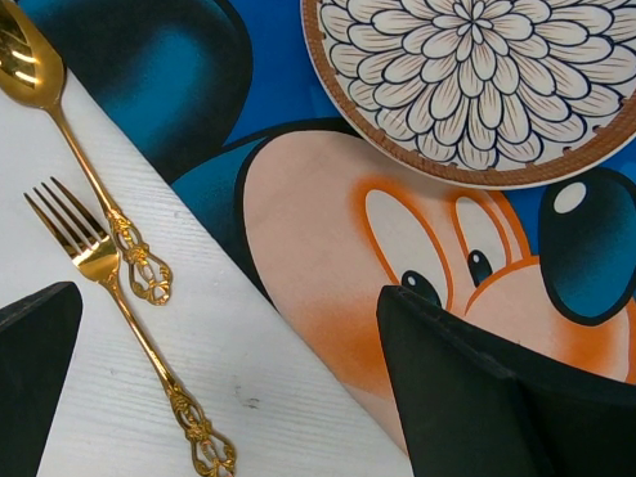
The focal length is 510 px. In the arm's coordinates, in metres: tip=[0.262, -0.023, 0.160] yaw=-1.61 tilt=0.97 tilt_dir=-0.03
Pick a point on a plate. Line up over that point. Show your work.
Plate: pixel (491, 49)
Going straight down, the gripper lands at: (239, 288)
Gap right in the picture: about 0.145 m
Gap up in the picture: about 0.139 m
Picture right, in the arm's axes = (cos(yaw), sin(yaw)) = (cos(-1.61), sin(-1.61)) = (-0.039, -0.999)
Picture up, in the arm's axes = (-sin(yaw), cos(yaw)) = (0.999, -0.039)
Move = gap right * picture right + gap up * picture up = 0.145 * (-0.039, -0.999) + 0.139 * (0.999, -0.039) = (0.133, -0.150) m
Target = tip + move = (0.262, -0.023) + (0.133, -0.150) = (0.395, -0.173) m
Distance to move = sqrt(0.133^2 + (-0.150)^2) = 0.200 m
Lined up already (within 0.02 m)? 0.200 >= 0.02, so no
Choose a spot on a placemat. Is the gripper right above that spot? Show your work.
Placemat: pixel (170, 16)
Going straight down, the gripper lands at: (239, 288)
Gap right in the picture: about -0.043 m
Gap up in the picture: about 0.163 m
Picture right, in the arm's axes = (cos(yaw), sin(yaw)) = (cos(-1.61), sin(-1.61)) = (-0.039, -0.999)
Picture up, in the arm's axes = (-sin(yaw), cos(yaw)) = (0.999, -0.039)
Move = gap right * picture right + gap up * picture up = -0.043 * (-0.039, -0.999) + 0.163 * (0.999, -0.039) = (0.165, 0.037) m
Target = tip + move = (0.262, -0.023) + (0.165, 0.037) = (0.427, 0.014) m
Distance to move = sqrt(0.165^2 + 0.037^2) = 0.169 m
Lined up (within 0.02 m)? 0.169 >= 0.02, so no
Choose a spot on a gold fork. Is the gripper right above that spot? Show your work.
Gold fork: pixel (90, 247)
Going straight down, the gripper lands at: (239, 288)
Gap right in the picture: about -0.088 m
Gap up in the picture: about 0.024 m
Picture right, in the arm's axes = (cos(yaw), sin(yaw)) = (cos(-1.61), sin(-1.61)) = (-0.039, -0.999)
Picture up, in the arm's axes = (-sin(yaw), cos(yaw)) = (0.999, -0.039)
Move = gap right * picture right + gap up * picture up = -0.088 * (-0.039, -0.999) + 0.024 * (0.999, -0.039) = (0.027, 0.087) m
Target = tip + move = (0.262, -0.023) + (0.027, 0.087) = (0.289, 0.064) m
Distance to move = sqrt(0.027^2 + 0.087^2) = 0.091 m
Lined up (within 0.02 m)? 0.091 >= 0.02, so no
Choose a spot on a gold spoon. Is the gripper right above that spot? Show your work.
Gold spoon: pixel (27, 68)
Going straight down, the gripper lands at: (239, 288)
Gap right in the picture: about -0.123 m
Gap up in the picture: about 0.125 m
Picture right, in the arm's axes = (cos(yaw), sin(yaw)) = (cos(-1.61), sin(-1.61)) = (-0.039, -0.999)
Picture up, in the arm's axes = (-sin(yaw), cos(yaw)) = (0.999, -0.039)
Move = gap right * picture right + gap up * picture up = -0.123 * (-0.039, -0.999) + 0.125 * (0.999, -0.039) = (0.130, 0.118) m
Target = tip + move = (0.262, -0.023) + (0.130, 0.118) = (0.392, 0.095) m
Distance to move = sqrt(0.130^2 + 0.118^2) = 0.176 m
Lined up (within 0.02 m)? 0.176 >= 0.02, so no
